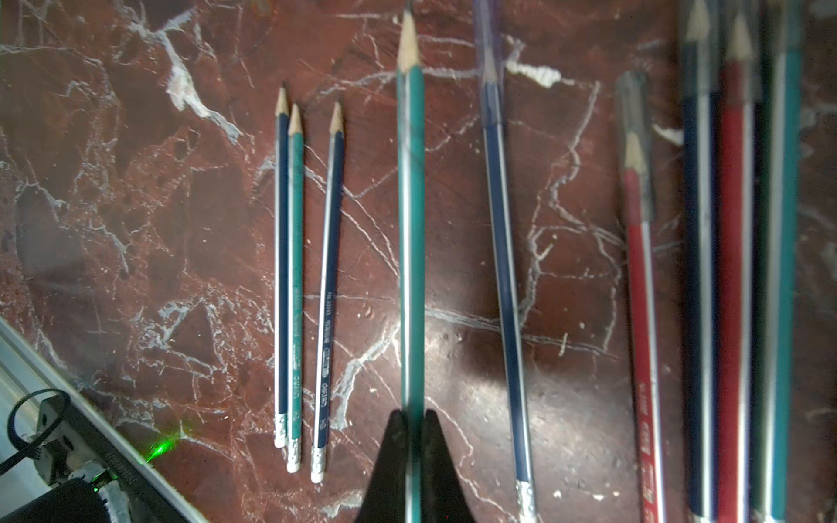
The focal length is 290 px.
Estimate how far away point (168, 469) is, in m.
0.215
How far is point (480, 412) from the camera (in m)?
0.132
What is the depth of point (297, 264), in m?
0.154
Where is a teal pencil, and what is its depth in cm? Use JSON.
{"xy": [294, 129], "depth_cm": 14.6}
